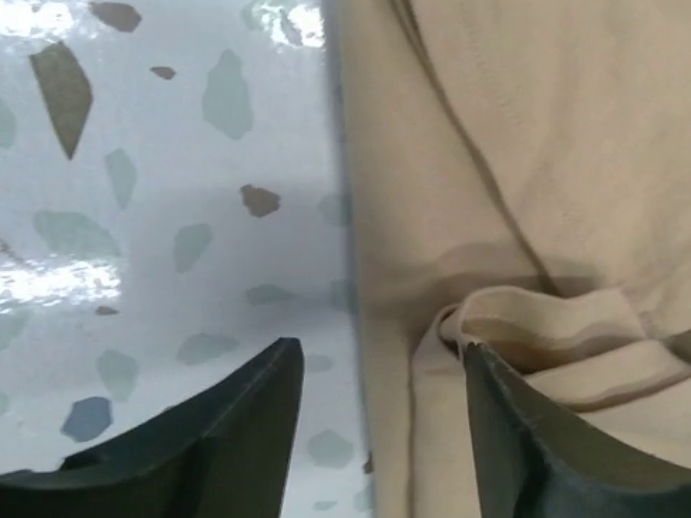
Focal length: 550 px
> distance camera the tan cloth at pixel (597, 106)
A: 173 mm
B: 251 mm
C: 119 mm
A
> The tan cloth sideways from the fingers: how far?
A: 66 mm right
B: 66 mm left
A
